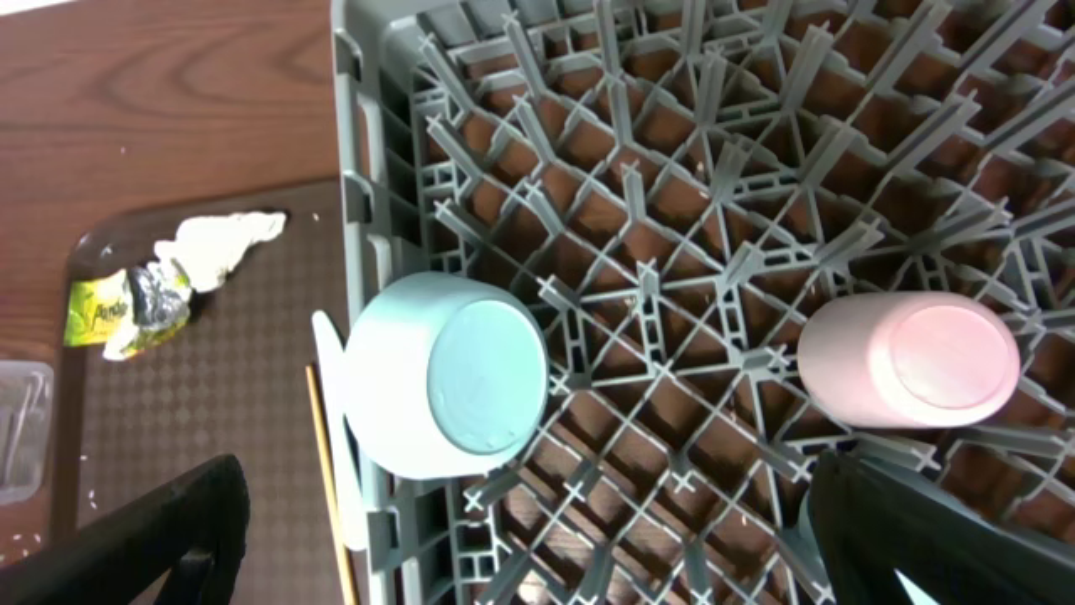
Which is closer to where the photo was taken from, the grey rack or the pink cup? the pink cup
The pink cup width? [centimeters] 6 centimetres
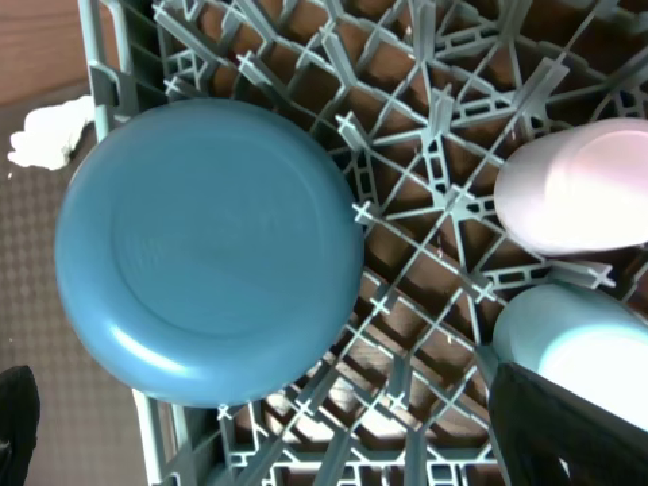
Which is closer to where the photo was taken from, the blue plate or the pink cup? the pink cup
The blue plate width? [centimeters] 18 centimetres
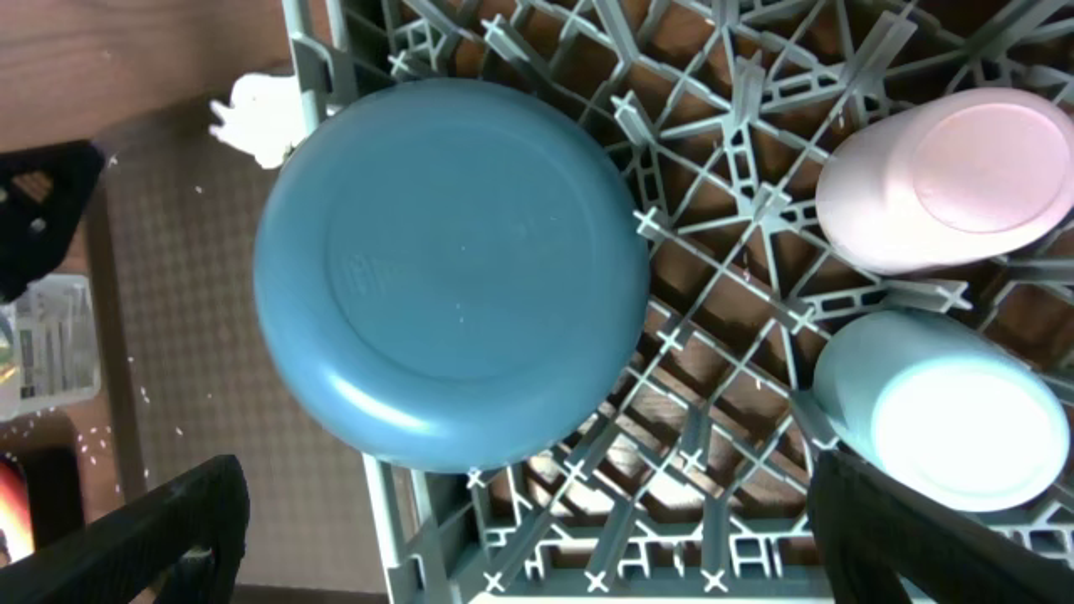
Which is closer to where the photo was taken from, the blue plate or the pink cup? the pink cup
